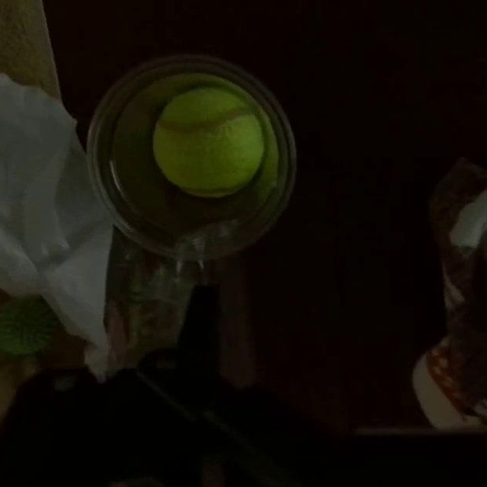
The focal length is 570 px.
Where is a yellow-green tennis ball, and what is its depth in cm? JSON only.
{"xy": [207, 129], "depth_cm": 27.3}
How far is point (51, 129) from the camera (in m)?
0.33
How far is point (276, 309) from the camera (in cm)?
39.6
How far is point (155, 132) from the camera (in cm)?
28.2
